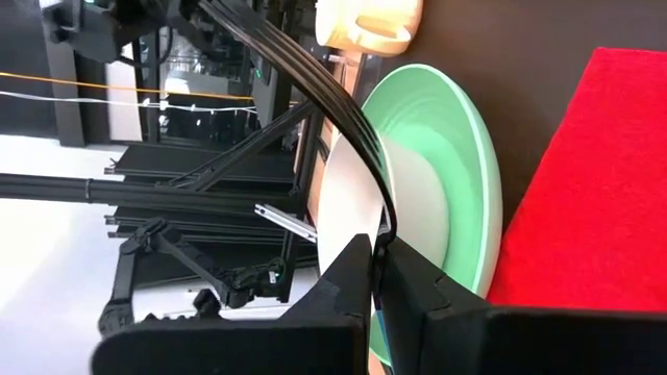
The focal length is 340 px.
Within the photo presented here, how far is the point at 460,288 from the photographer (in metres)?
0.07

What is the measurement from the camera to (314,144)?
679 mm

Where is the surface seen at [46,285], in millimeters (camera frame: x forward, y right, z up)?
(2507, -2206, -736)

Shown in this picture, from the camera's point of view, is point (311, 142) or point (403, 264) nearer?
point (403, 264)

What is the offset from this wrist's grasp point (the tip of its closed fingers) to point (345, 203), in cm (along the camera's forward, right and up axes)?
(25.5, -0.5, 0.2)

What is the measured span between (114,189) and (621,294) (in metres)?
0.71

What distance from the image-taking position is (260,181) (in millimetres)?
2628

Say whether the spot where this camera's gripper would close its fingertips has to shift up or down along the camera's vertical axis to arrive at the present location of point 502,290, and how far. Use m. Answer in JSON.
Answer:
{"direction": "down", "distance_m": 0.045}

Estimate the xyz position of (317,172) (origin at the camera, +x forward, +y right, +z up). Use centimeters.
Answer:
(67.3, -4.5, 3.1)

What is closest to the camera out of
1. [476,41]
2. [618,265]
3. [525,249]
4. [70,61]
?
[618,265]

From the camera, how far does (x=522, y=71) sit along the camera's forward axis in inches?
8.48

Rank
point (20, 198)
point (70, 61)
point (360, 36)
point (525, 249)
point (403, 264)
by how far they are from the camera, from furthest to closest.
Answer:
point (70, 61)
point (20, 198)
point (360, 36)
point (525, 249)
point (403, 264)

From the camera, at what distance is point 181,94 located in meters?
3.29

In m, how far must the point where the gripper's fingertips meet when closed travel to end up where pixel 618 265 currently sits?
0.12

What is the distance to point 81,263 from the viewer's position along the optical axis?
8.571ft

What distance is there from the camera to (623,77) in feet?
0.51

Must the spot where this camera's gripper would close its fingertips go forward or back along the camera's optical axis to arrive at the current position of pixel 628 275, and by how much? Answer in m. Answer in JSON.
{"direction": "forward", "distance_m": 0.037}

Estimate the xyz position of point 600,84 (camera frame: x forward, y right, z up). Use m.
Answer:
(0.163, 0.127, 0.050)

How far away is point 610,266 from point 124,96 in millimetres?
3654

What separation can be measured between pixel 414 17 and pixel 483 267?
24.9cm

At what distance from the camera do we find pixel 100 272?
2.65m

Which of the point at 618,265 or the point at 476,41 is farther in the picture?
the point at 476,41

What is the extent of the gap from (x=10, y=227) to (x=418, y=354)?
138.85 inches

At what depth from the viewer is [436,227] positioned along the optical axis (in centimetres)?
24.5

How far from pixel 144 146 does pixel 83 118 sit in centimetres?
72.1

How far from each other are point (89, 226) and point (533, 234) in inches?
128.70

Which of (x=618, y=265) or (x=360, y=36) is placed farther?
(x=360, y=36)
